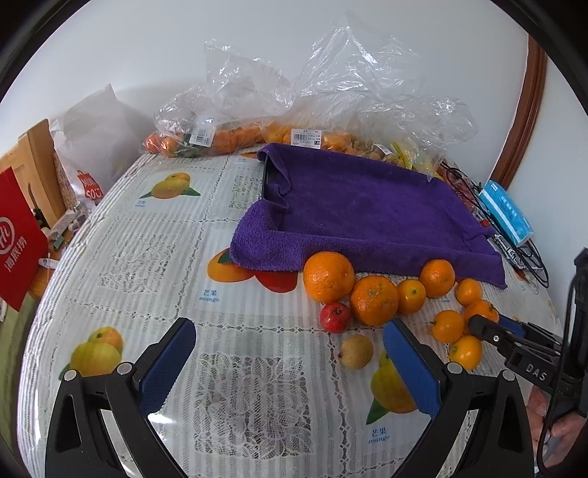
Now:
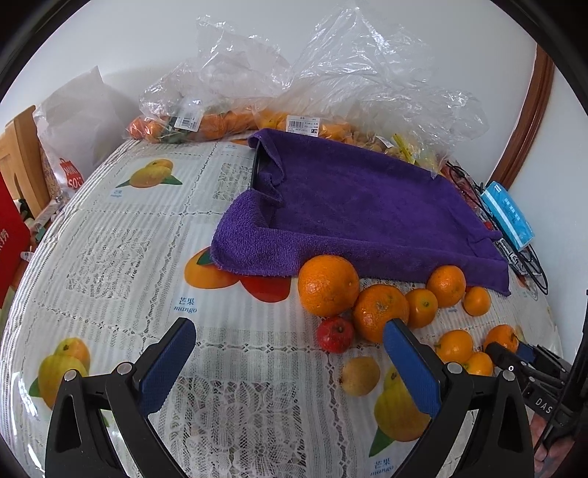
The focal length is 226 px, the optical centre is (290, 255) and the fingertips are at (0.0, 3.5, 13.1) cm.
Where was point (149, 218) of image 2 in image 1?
[173, 225]
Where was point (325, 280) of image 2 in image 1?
[324, 271]
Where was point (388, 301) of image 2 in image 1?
[378, 288]
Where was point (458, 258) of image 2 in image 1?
[448, 253]
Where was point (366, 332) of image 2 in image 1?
[361, 315]
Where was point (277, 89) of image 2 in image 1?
[281, 107]
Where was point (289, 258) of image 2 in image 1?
[295, 255]
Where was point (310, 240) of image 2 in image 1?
[312, 240]
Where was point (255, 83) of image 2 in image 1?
[261, 103]
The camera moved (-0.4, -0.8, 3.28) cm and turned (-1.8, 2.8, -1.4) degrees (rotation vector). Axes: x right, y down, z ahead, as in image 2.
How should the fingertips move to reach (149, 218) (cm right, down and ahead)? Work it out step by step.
Match in image 1: (173, 225)
Lens distortion: too large to triangulate
Depth ≈ 18.2 cm
Right of the camera ≈ -13.3 cm
Down from the camera ≈ -3.4 cm
Offset = (right, down, depth) - fingertips = (-13.3, -3.4, 18.2) - (0.0, 3.5, 13.1) = (-13.3, -6.9, 5.1) cm
Between the fingers? no
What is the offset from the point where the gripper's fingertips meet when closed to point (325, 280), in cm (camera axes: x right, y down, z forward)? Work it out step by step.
Match in image 1: (324, 271)
Lens distortion: too large to triangulate
Depth ≈ 13.4 cm
Right of the camera = (x - centre x) * depth / focal length = (325 - 290) * 13.4 / 226 = 2.1 cm
Down from the camera = (y - centre y) * depth / focal length = (280 - 255) * 13.4 / 226 = 1.5 cm
Offset = (right, down, depth) - fingertips = (2.1, 1.5, 13.4) - (0.0, 3.5, 13.1) = (2.1, -2.0, 0.3) cm
Between the fingers? no
